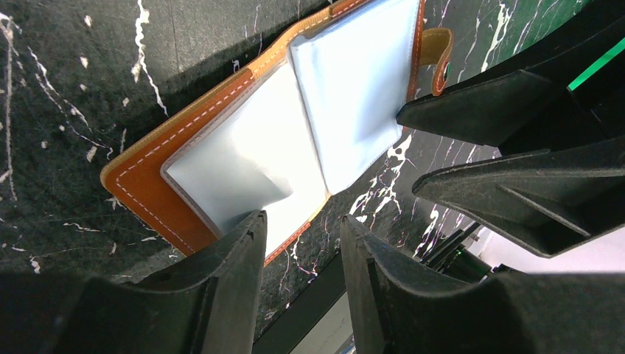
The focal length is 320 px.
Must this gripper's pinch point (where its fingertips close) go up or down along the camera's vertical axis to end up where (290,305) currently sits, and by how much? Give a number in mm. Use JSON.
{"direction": "down", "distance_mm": 80}

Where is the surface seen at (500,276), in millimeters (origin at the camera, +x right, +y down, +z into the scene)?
(21, 10, 33)

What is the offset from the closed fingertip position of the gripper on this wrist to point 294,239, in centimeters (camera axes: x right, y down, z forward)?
(-0.5, 2.0, 5.2)

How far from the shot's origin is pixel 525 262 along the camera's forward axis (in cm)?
73.3

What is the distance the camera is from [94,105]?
91 millimetres

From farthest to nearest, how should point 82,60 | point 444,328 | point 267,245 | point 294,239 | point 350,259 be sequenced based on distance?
point 294,239, point 267,245, point 350,259, point 82,60, point 444,328

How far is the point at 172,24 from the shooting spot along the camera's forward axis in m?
0.094

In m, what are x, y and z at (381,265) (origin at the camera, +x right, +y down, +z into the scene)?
(0.020, 0.022, 0.083)

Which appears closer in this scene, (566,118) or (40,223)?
(40,223)

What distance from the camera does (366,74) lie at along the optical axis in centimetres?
14.7

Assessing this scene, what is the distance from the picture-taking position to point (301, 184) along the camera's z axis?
0.535 ft

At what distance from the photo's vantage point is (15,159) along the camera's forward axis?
0.282 feet

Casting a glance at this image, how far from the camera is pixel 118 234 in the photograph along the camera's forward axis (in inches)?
4.65

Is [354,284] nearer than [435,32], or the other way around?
[354,284]

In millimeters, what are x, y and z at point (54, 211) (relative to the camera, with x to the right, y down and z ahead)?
(-80, 10, 99)

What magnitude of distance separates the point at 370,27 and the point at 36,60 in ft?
0.370

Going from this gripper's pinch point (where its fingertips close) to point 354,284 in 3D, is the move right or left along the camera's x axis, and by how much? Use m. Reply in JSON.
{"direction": "right", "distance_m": 0.018}

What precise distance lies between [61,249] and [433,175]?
0.150 metres

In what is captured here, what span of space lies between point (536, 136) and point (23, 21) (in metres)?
0.230

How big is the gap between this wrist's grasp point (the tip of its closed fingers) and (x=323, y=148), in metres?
0.035

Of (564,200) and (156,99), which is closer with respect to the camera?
(156,99)

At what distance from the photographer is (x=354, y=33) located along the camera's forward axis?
128mm

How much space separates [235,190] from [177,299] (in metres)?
0.084

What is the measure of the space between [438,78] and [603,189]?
0.090 m

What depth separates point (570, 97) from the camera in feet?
0.560

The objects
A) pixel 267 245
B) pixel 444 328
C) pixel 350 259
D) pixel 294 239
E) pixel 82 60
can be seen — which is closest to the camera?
pixel 444 328
